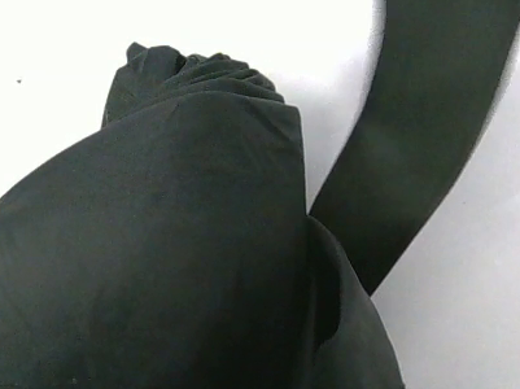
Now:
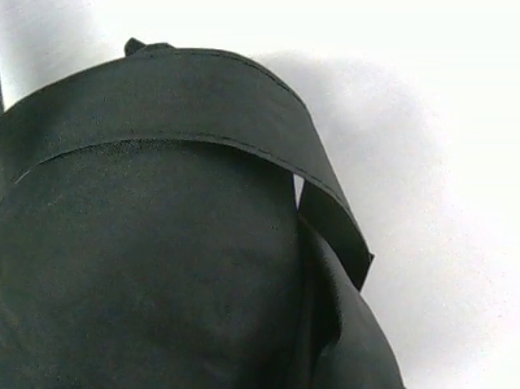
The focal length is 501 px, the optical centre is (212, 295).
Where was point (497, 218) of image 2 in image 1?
out of view
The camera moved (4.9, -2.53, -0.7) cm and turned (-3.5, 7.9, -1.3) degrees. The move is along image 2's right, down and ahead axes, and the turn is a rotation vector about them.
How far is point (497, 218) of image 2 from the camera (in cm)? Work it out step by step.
Same point in image 1: out of view, so can't triangulate
Depth by eye ≈ 17.4 cm
